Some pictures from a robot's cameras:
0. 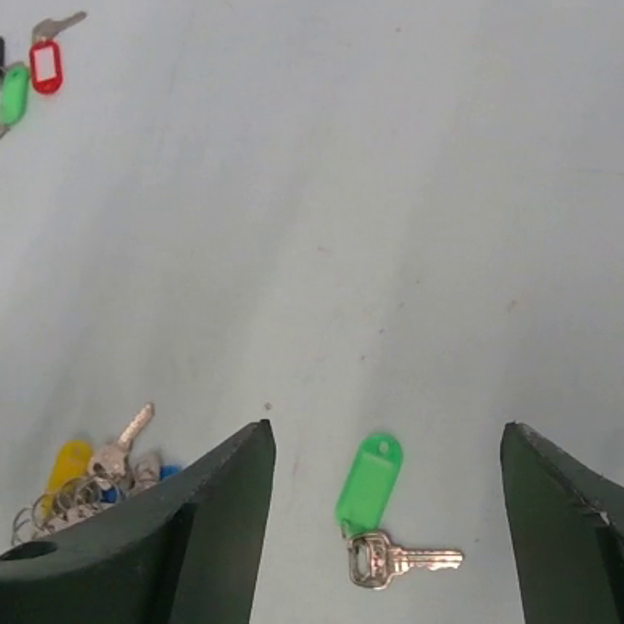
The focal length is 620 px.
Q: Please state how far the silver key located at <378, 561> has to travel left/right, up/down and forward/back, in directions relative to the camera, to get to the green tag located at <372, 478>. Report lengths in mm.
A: left: 3mm, up: 35mm, forward: 10mm
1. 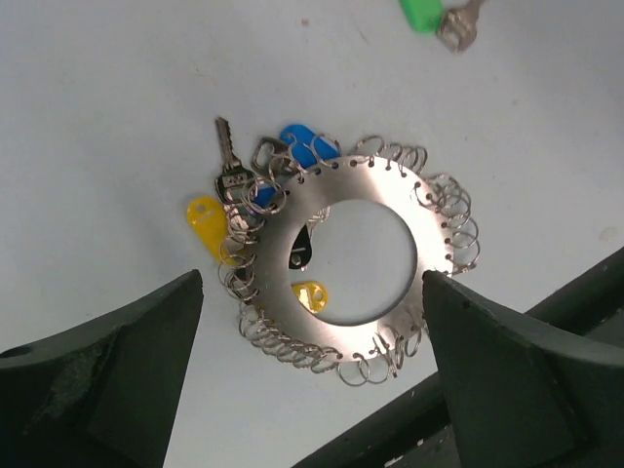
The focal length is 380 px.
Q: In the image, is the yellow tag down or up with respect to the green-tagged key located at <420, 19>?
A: down
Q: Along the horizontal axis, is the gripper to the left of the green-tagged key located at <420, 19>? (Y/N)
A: Y
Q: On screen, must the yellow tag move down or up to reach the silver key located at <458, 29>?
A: up
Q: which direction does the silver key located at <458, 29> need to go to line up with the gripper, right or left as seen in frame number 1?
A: left
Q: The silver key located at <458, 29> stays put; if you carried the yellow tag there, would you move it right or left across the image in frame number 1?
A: right
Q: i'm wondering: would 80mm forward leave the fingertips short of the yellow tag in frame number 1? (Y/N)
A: N
